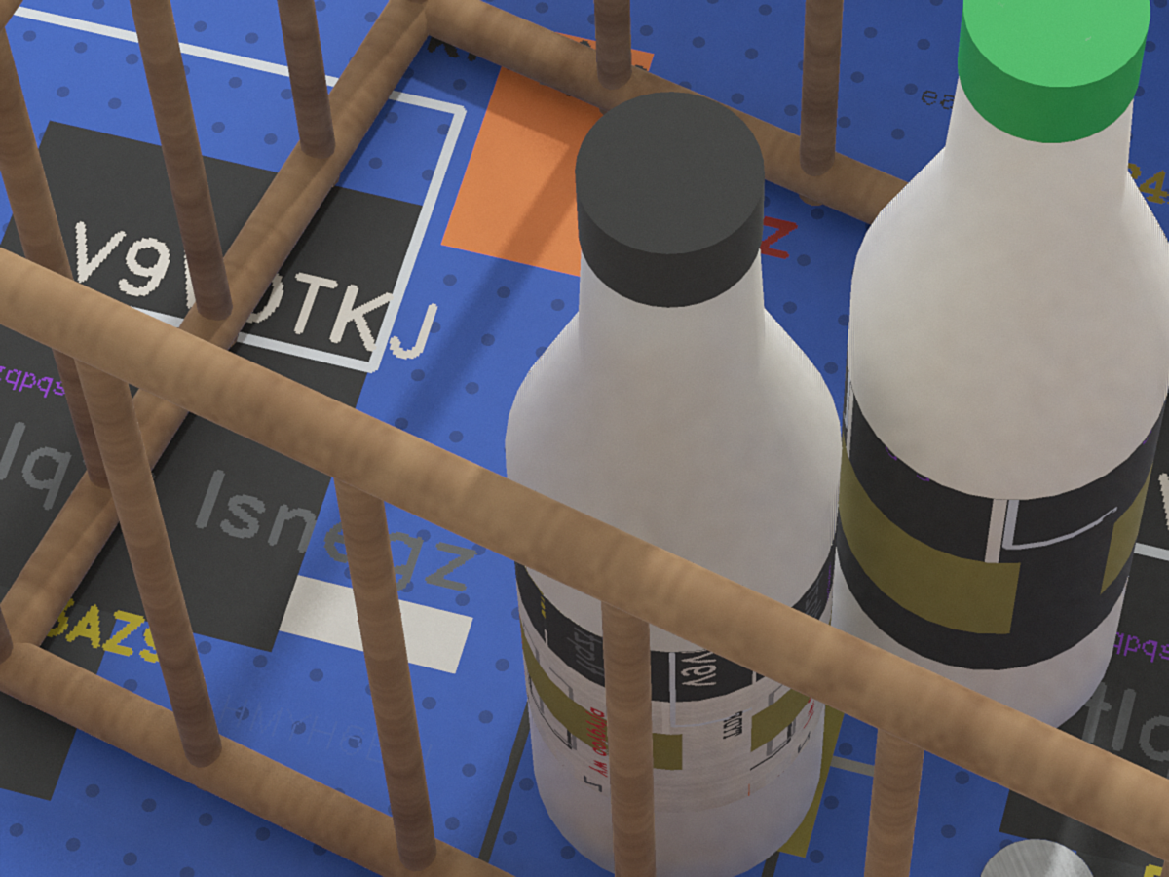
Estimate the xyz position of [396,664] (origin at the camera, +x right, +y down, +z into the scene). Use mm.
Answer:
(-34, 41, 741)

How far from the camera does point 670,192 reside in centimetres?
64.7

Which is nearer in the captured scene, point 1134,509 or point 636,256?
point 636,256

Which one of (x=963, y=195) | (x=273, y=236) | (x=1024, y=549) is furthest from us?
(x=273, y=236)

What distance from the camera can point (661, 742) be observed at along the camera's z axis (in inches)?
30.44

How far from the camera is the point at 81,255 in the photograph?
0.912 m

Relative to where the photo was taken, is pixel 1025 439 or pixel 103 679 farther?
pixel 103 679

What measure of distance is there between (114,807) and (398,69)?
18.3 centimetres

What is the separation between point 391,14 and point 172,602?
200 millimetres

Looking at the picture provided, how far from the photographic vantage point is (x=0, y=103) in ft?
2.412

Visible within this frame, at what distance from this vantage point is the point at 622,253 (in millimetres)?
645

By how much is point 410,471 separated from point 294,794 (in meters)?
0.187

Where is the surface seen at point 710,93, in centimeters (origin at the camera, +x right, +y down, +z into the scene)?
(2.9, -7.8, 92.8)

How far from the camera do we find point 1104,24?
0.659m

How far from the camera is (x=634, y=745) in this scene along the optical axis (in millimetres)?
714

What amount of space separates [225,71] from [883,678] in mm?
339

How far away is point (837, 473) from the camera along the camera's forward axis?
726mm
